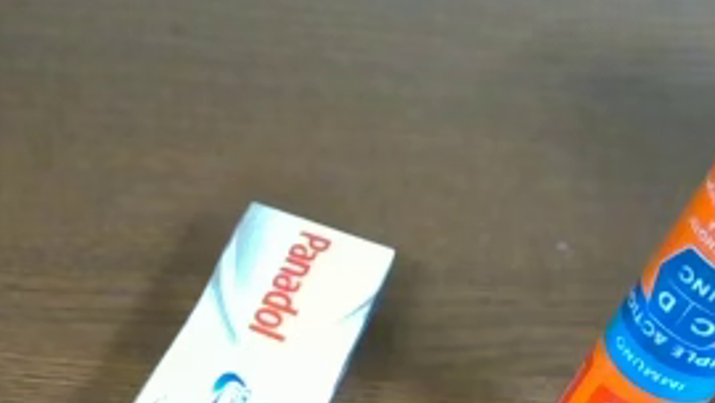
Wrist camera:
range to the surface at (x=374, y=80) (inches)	15.6
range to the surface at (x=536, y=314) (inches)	12.2
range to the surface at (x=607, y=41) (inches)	17.6
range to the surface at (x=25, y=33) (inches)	15.2
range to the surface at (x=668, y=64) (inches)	17.3
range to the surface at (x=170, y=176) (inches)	13.0
